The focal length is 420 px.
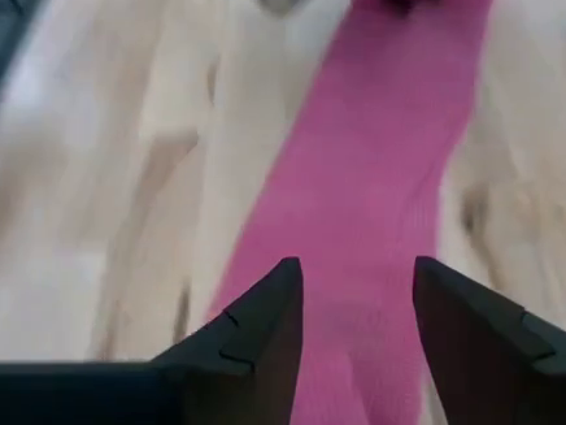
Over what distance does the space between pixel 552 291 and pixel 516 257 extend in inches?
0.83

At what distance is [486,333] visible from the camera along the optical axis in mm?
66

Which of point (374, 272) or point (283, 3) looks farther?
point (283, 3)

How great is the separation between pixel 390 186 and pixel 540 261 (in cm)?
8.1

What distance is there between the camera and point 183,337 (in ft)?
0.631

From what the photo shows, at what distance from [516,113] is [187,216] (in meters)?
0.194

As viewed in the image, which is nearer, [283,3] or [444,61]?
[444,61]

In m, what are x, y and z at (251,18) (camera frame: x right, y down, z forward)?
(-0.022, -0.137, 0.300)

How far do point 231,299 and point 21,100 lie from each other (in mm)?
200

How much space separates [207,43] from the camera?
29.1 cm

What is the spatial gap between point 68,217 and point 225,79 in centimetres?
12.3

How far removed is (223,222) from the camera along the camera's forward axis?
0.219m

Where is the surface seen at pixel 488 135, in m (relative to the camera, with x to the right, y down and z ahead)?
(0.116, -0.043, 0.228)

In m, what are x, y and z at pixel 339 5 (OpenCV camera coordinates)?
(0.041, -0.149, 0.298)

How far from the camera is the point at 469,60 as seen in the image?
0.846ft

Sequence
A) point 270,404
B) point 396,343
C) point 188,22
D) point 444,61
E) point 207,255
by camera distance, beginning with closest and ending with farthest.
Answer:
1. point 270,404
2. point 396,343
3. point 207,255
4. point 444,61
5. point 188,22

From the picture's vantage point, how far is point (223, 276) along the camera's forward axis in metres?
0.205

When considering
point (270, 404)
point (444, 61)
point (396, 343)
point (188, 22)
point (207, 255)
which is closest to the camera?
point (270, 404)

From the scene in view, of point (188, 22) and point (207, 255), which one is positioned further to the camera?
point (188, 22)

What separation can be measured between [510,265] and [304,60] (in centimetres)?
17.6

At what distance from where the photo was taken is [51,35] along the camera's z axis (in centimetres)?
31.3

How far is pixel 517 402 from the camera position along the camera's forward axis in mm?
58

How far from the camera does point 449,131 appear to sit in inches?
9.13
